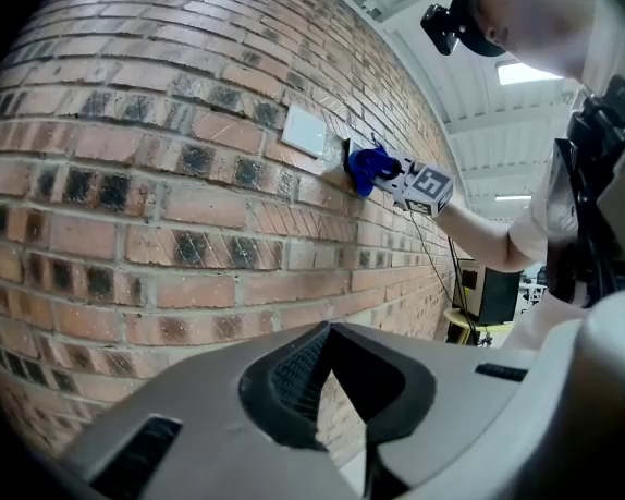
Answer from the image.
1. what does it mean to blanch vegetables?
boil them briefly, then cool them in ice water
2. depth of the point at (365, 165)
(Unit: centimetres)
about 29.2 cm
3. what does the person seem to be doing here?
they seem to be working on the brick wall next to the white square plate, maybe wiping it with something blue.
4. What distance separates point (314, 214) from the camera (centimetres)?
about 31.5 cm
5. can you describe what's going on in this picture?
it's a fisheye view from a gripper near a brick wall with a white square plate on it. a person on the right reaches toward the wall, with something blue and a black-and-white marker block by their hand. behind them there's a white ceiling with lights and a dark boxy object on a yellow stand.
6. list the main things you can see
brick wall, white square plate, blue item, marker block, person, gripper, ceiling lights
